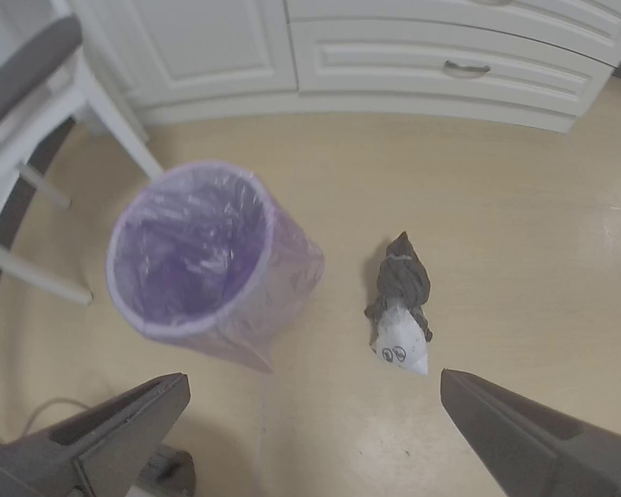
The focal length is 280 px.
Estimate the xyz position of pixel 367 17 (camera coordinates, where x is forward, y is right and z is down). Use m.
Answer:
(0.442, 0.116, -0.460)

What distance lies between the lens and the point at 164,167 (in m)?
0.690

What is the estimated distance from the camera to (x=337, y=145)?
652 millimetres

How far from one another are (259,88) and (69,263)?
0.695m

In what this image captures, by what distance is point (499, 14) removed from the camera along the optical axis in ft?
1.211

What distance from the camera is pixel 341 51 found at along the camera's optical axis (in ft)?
1.721

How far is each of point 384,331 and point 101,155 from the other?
99.5 centimetres

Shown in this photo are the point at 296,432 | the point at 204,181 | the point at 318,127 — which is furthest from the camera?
the point at 318,127

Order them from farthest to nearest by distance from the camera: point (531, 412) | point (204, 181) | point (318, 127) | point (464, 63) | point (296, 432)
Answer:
point (318, 127)
point (464, 63)
point (296, 432)
point (204, 181)
point (531, 412)

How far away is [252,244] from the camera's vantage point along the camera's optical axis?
0.332 m

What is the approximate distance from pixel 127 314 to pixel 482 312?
0.562 metres

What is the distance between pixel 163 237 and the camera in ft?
1.231

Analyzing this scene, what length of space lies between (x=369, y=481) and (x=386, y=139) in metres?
0.718

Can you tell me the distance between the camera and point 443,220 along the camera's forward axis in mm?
542

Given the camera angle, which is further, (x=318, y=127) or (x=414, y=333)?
(x=318, y=127)

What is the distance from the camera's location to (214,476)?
1.284 feet

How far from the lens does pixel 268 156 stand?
662 mm

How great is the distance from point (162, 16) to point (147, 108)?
32.8 cm

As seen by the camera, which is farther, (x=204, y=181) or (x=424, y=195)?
(x=424, y=195)

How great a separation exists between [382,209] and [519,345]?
381mm

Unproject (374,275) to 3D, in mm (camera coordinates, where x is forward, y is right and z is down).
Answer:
(513, 122, 51)

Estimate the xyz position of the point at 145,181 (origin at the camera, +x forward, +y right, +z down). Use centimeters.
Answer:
(67.8, -45.4, -18.3)

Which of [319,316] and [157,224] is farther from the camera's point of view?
[319,316]
